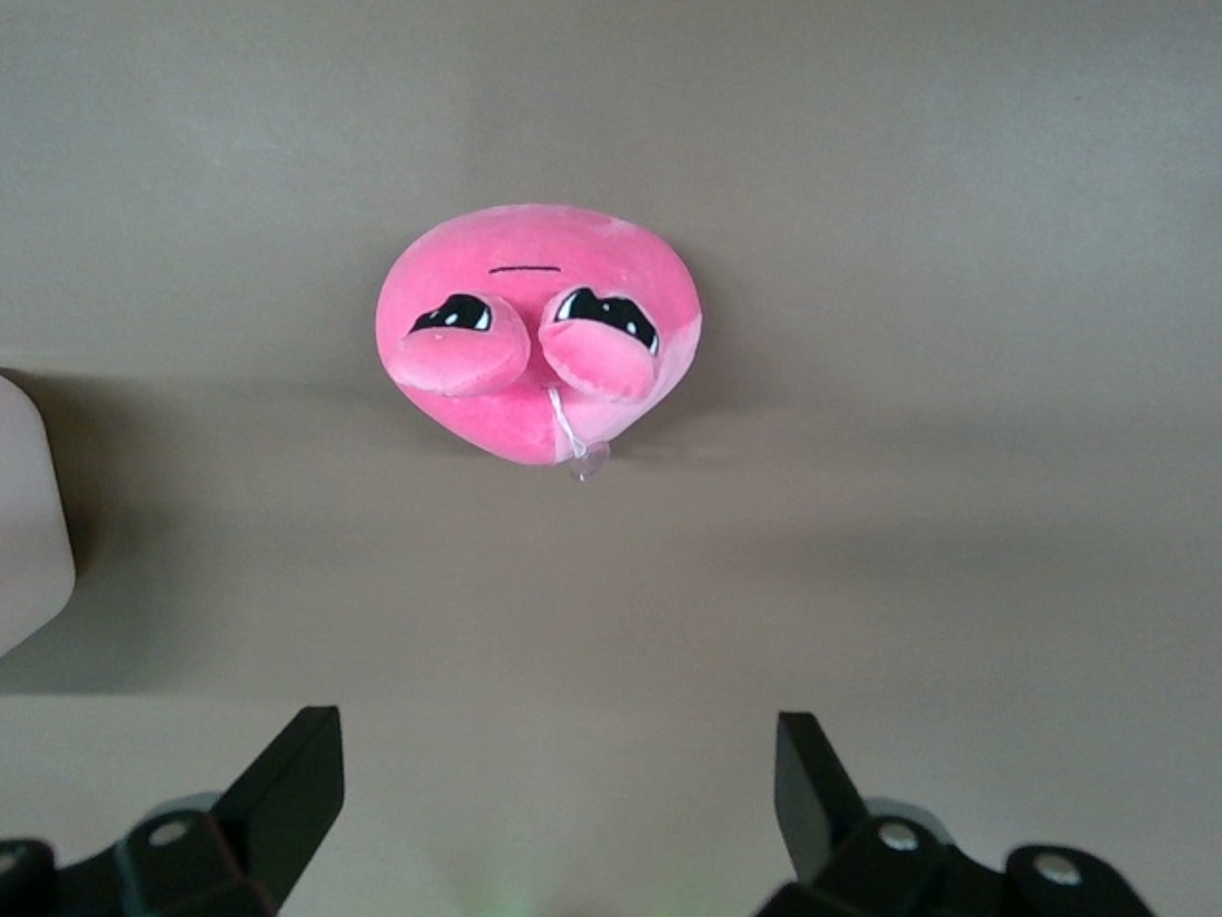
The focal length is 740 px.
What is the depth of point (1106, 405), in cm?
51.1
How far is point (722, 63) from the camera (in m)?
0.459
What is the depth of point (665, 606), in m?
0.560
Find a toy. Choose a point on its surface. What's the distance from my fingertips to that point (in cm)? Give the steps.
Where the fingertips would meet: pixel (567, 730), depth ≈ 16.4 cm
Toy: pixel (541, 323), depth ≈ 33.3 cm
Ahead = object depth − fingertip depth = 33.3 − 16.4 = 16.9 cm
Right of the fingertips ≈ -2.3 cm
Down from the fingertips ≈ -12.2 cm
Straight-line distance = √(ahead² + right² + down²) = √(16.9² + (-2.3)² + (-12.2)²) = 21.0 cm
